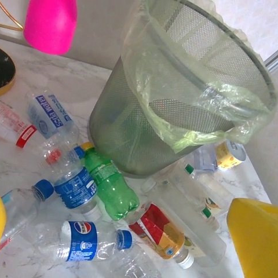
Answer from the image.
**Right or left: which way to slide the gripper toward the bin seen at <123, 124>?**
right

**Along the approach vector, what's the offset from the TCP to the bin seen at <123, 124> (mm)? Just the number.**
282

